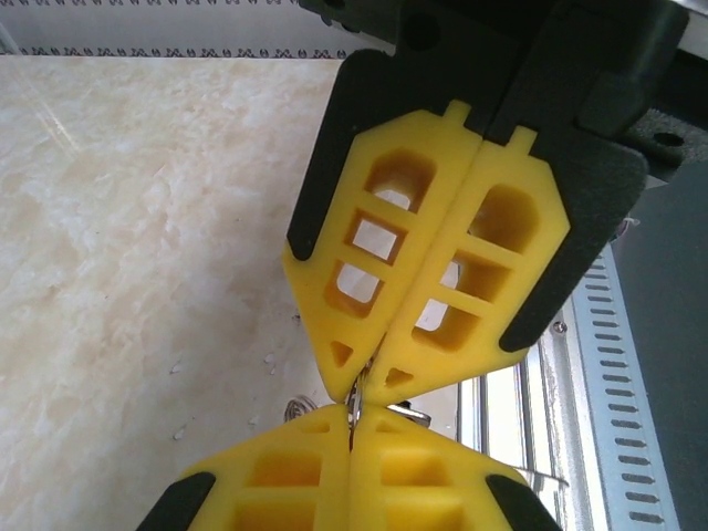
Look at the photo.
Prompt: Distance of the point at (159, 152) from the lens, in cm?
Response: 48.9 centimetres.

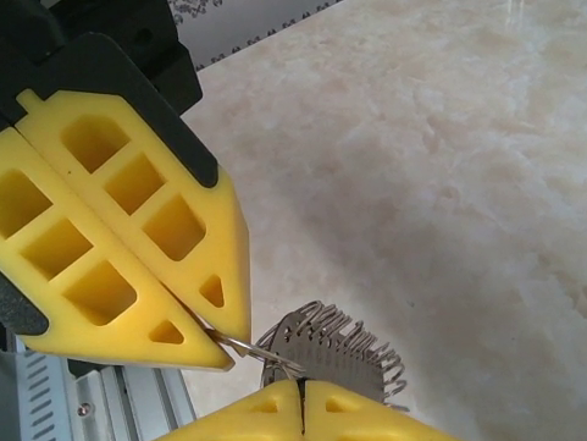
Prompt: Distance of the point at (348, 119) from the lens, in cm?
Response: 50.0 centimetres.

